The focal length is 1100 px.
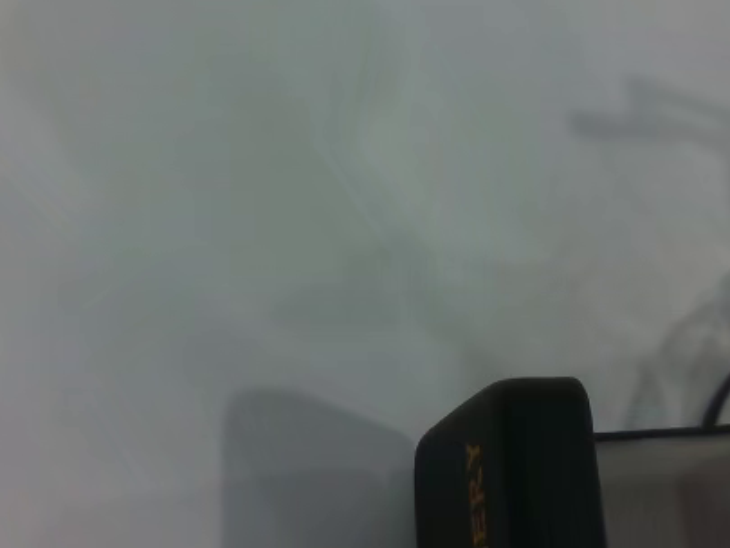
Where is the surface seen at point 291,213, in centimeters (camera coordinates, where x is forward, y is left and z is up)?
(27.7, 1.9, 1.5)

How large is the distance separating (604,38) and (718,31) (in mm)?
48

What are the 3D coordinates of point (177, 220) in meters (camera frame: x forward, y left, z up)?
(0.263, 0.045, 0.013)

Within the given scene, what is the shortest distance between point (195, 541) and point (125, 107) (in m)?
0.105

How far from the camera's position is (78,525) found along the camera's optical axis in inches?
9.08

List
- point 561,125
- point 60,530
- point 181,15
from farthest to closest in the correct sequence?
point 561,125 → point 181,15 → point 60,530

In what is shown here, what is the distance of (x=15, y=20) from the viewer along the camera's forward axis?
0.261 metres

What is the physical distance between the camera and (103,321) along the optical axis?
24.7cm

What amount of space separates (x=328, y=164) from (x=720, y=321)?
125 mm

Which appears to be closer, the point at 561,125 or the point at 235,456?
the point at 235,456

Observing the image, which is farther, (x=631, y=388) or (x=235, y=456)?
(x=631, y=388)

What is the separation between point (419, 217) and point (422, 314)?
0.089 feet

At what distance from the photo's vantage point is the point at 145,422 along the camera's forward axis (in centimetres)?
24.4

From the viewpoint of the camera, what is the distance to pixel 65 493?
0.231 metres

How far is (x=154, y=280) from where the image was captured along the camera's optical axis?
25.5 centimetres

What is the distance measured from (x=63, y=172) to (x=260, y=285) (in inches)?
2.13

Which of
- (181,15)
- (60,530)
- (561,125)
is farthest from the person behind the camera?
(561,125)

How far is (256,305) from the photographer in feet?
0.868

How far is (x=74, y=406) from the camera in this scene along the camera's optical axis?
238 millimetres

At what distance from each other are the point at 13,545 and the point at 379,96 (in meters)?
0.150

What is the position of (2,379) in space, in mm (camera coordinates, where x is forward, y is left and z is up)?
(233, 78, -23)

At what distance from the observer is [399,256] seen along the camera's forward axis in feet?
0.940
